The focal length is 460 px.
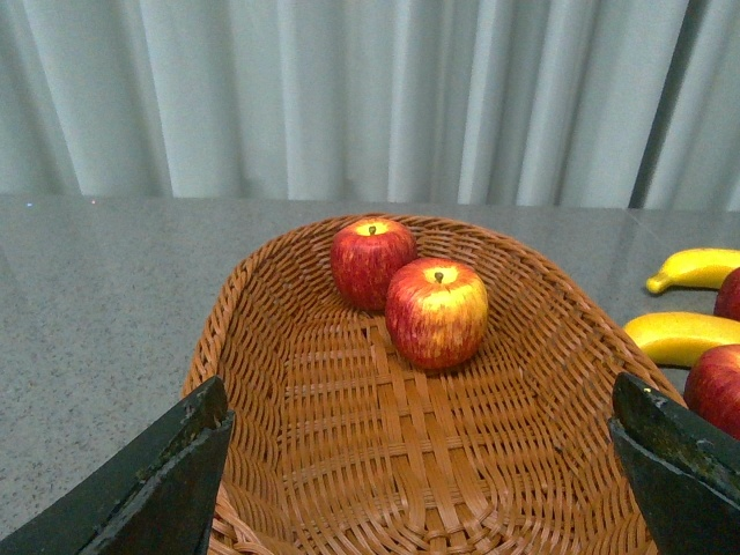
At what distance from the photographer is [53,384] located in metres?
0.32

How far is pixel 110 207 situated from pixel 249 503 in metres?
0.56

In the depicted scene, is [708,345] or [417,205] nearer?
[708,345]

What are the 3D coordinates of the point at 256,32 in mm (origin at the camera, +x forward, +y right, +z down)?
(572, -142, -314)

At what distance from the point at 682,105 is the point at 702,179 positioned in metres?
0.12

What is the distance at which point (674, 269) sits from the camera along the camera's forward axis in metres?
0.43

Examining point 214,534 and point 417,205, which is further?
point 417,205

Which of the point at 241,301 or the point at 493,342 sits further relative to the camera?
the point at 493,342

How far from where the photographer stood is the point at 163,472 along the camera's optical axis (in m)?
0.07

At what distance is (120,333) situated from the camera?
36.9 cm

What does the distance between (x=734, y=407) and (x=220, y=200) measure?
0.59 m

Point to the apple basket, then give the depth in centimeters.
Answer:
(348, 439), 26.6 centimeters

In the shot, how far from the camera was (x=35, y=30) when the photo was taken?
53.9 cm

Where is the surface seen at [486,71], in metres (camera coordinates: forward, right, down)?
(0.565, 0.143, -0.263)

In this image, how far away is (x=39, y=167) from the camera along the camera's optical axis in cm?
65.7

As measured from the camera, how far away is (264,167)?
0.66m

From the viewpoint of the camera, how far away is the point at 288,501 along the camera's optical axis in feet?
0.75

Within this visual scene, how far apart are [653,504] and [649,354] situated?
0.29m
